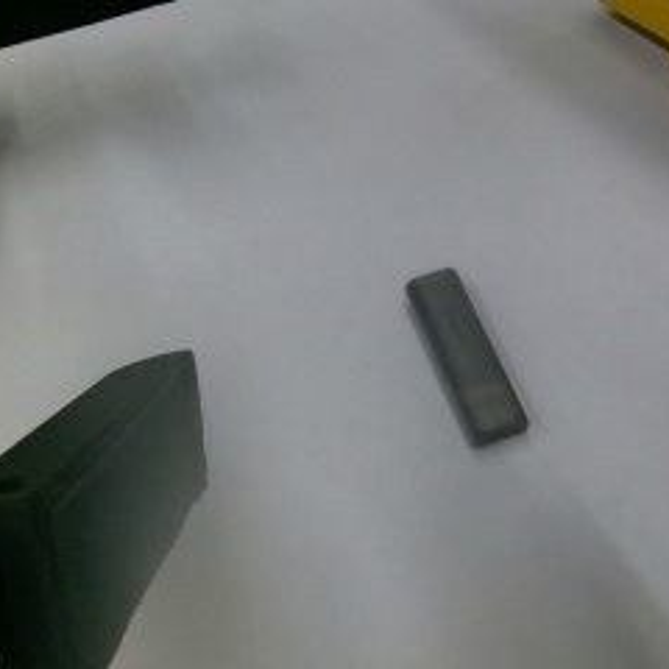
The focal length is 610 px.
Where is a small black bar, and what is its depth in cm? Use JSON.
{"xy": [469, 360], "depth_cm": 17.7}
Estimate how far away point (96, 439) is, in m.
0.068
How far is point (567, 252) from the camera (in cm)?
21.0
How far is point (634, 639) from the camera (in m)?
0.133
